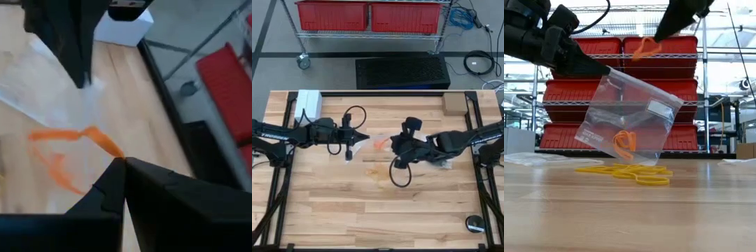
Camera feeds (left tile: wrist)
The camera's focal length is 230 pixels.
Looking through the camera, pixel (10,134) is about 307 millimeters away.
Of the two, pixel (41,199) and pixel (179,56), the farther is pixel (179,56).
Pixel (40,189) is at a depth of 296 millimeters.
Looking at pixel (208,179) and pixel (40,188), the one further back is pixel (208,179).
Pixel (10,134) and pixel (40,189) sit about 90 millimeters from each other.
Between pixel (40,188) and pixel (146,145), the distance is 221 millimeters.
